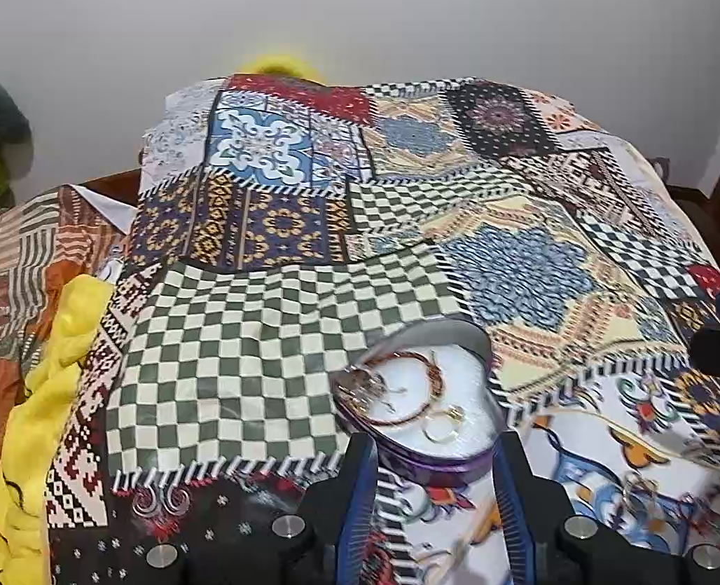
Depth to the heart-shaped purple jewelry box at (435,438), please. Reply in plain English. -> 20.9 cm.
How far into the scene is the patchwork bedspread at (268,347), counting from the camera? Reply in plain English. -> Estimated at 29.1 cm.
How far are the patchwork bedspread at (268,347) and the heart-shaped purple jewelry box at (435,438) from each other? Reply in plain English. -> They're about 13.6 cm apart.
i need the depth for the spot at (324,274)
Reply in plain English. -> Somewhere near 37.1 cm.
